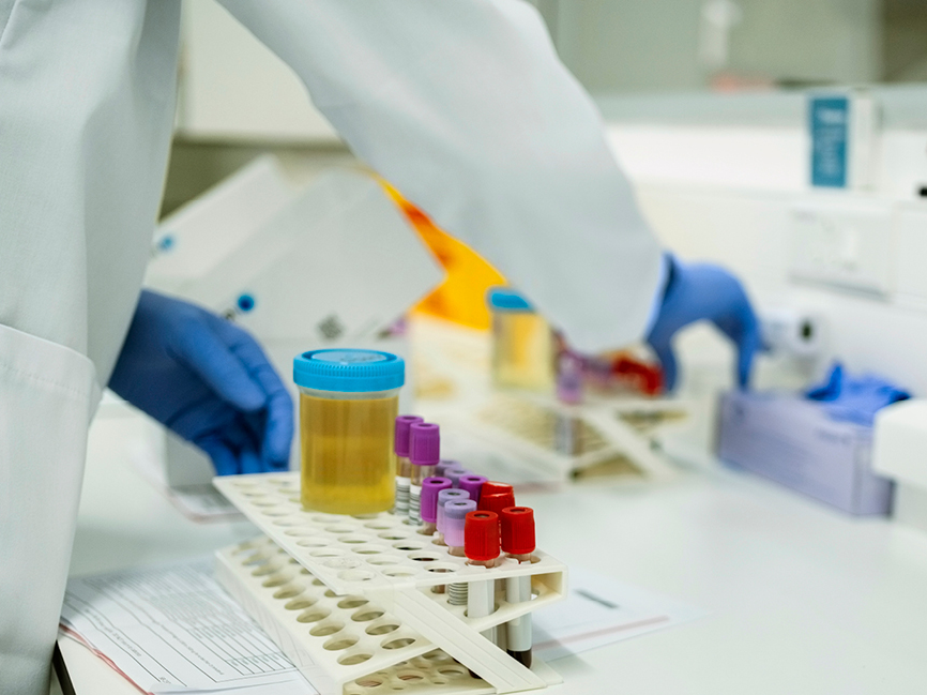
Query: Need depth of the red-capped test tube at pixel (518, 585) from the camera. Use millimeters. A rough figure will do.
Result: approximately 894 mm
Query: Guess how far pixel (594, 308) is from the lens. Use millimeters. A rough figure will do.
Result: approximately 1135 mm
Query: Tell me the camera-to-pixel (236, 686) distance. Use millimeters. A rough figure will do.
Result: approximately 886 mm
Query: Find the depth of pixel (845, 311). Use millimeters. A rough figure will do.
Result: approximately 1315 mm
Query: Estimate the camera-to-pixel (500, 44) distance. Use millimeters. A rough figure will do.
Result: approximately 1017 mm
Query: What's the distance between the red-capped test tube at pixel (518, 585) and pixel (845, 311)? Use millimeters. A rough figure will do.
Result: approximately 516 mm
